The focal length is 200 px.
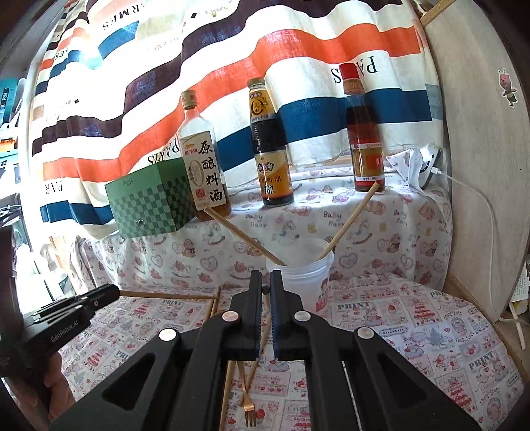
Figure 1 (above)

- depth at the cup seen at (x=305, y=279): 250 millimetres
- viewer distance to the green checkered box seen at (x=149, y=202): 338 millimetres
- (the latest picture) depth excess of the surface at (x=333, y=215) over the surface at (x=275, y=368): 116 millimetres
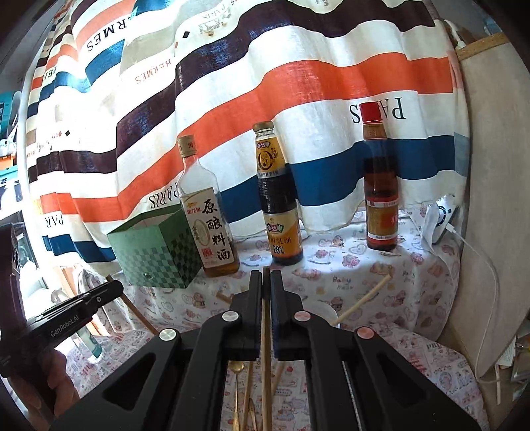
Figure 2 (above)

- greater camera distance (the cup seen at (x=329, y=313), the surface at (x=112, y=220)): The surface at (x=112, y=220)
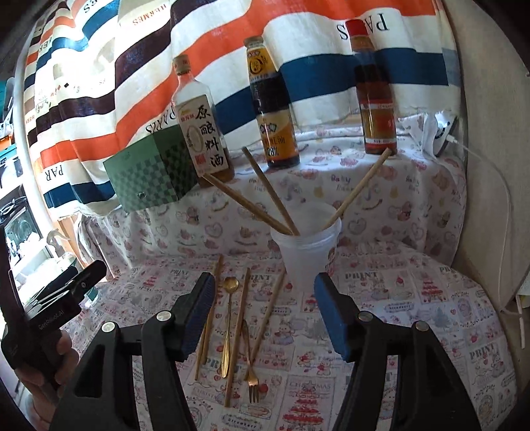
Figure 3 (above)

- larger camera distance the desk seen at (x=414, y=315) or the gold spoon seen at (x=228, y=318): The gold spoon
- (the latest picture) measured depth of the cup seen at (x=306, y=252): 248 millimetres
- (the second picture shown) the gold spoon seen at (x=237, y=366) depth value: 302 millimetres
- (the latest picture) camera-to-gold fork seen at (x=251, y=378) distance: 184 millimetres
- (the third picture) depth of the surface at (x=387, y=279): 262 millimetres
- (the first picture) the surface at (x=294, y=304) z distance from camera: 88 millimetres
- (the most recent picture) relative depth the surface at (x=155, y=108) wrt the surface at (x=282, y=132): 62 millimetres
